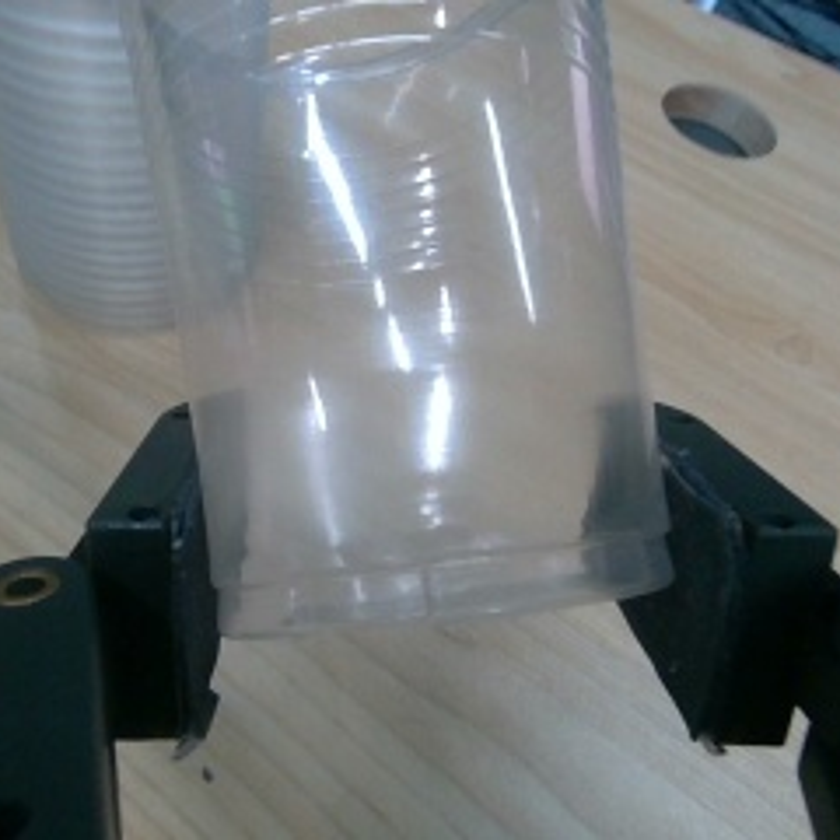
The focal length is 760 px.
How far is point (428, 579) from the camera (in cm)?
7.5
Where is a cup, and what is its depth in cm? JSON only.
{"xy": [386, 159], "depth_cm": 7.5}
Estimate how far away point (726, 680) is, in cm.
7.5
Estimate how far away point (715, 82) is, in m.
0.34
